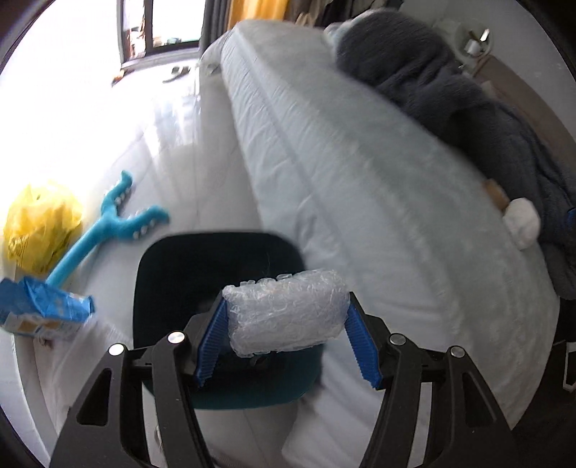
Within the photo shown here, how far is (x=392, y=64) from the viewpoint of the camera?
218 mm

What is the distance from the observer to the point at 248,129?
15.39 inches

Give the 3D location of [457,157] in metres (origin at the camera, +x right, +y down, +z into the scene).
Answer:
(0.254, -0.121, 0.242)

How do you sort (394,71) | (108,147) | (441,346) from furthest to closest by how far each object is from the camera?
1. (108,147)
2. (394,71)
3. (441,346)

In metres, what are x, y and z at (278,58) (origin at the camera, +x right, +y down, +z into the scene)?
(-0.015, -0.337, 0.313)

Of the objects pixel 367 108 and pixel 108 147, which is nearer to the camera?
pixel 367 108

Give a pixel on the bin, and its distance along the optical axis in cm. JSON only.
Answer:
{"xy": [216, 259], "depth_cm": 29.5}

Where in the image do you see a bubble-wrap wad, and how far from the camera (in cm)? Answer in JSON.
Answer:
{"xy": [286, 317], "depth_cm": 9.5}

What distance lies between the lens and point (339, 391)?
193 millimetres

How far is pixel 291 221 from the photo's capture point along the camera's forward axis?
10.85 inches

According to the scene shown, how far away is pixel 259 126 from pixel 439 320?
0.36 m

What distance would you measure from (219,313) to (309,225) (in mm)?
167

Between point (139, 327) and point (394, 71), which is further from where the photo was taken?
point (394, 71)

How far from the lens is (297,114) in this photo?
24.9cm

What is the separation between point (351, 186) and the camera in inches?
7.46

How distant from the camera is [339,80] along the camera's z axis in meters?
0.26

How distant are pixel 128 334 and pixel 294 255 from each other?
0.47m

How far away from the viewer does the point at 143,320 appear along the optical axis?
215mm

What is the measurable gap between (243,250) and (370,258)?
0.18 m
